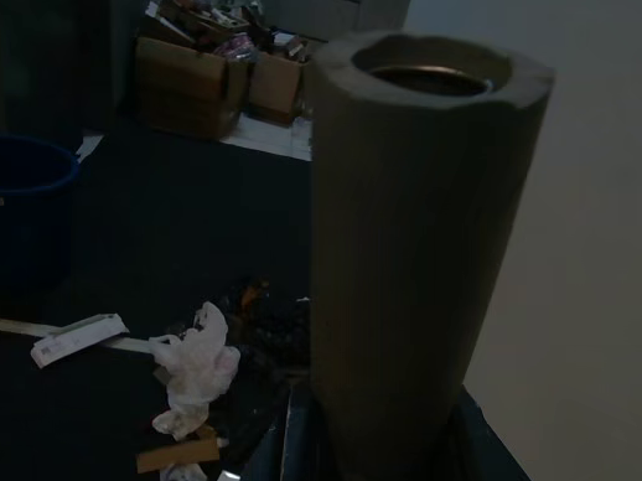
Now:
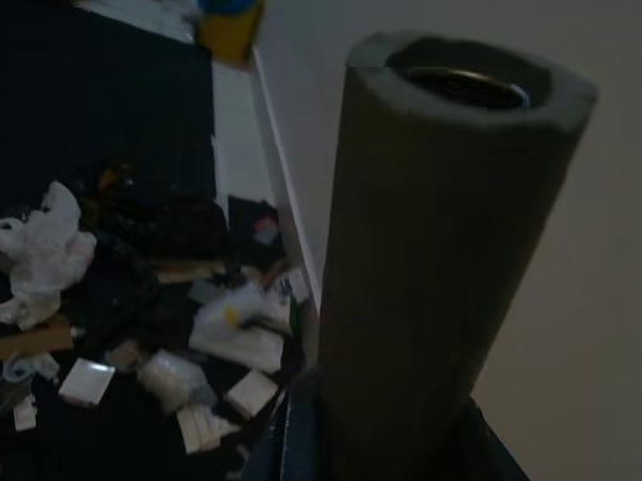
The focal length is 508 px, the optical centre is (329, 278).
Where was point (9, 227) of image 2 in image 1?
[168, 342]
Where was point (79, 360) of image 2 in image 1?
[224, 472]
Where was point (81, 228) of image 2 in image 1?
[227, 343]
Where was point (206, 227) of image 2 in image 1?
hidden
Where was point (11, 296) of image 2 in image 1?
[168, 408]
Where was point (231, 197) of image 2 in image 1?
hidden
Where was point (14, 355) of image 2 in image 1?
[169, 466]
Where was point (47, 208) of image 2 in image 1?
[200, 326]
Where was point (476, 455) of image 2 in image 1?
on the gripper
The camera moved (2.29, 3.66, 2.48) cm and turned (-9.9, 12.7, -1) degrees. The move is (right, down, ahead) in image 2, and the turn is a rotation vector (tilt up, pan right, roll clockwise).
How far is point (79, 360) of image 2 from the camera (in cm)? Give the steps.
Same point in image 1: (224, 472)
Lens distortion: small
Without the rotation = (224, 472) rotated by (9.9, -12.7, 1) degrees = (105, 384)
Parallax in x = 105 - 79 = 26 px
Pixels from centre = 105 - 329 = -224 px
Depth = (focal length * move right - pixels from centre * move ahead) / parallax = (508 * 2.29 - (-224) * 2.48) / 26 = (1163.32 - (-555.52)) / 26 = 1718.84 / 26 = 66.1 cm
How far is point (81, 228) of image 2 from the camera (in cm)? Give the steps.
Same point in image 1: (227, 343)
Lens distortion: small
Without the rotation = (227, 343) rotated by (9.9, -12.7, 1) degrees = (103, 253)
Parallax in y = 253 - 228 = 25 px
Pixels from centre = 253 - 278 = -25 px
Depth = (focal length * move down - pixels from centre * move ahead) / parallax = (508 * 3.66 - (-25) * 2.48) / 25 = (1859.28 - (-62)) / 25 = 1921.28 / 25 = 76.9 cm
